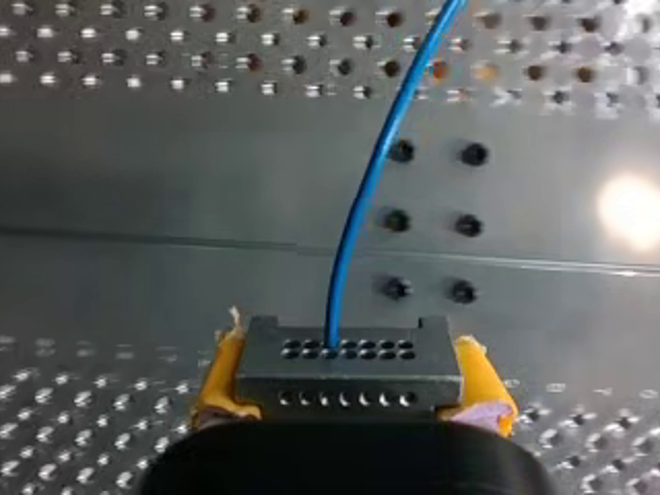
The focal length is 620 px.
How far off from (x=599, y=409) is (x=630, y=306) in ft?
0.159

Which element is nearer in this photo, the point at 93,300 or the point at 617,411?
the point at 617,411

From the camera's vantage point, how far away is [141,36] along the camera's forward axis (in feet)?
0.903

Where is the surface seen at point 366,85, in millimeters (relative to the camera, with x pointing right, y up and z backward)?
(15, 69, -268)

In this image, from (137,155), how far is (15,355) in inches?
4.58

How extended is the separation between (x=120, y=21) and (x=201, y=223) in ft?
0.306

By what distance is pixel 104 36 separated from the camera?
0.909ft

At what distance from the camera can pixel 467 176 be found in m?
0.268

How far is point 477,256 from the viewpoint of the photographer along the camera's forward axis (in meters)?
0.272

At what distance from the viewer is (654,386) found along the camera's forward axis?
0.888 ft

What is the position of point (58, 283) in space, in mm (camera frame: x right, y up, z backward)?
(-128, -17, -296)

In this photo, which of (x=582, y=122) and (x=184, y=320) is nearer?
(x=582, y=122)

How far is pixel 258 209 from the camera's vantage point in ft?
0.918

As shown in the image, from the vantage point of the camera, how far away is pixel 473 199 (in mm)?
269

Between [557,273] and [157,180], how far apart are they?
0.182 m

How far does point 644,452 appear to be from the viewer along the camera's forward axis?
27.5cm

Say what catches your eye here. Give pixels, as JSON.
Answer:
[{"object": "connector", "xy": [349, 357]}, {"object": "blue cable", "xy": [361, 194]}]
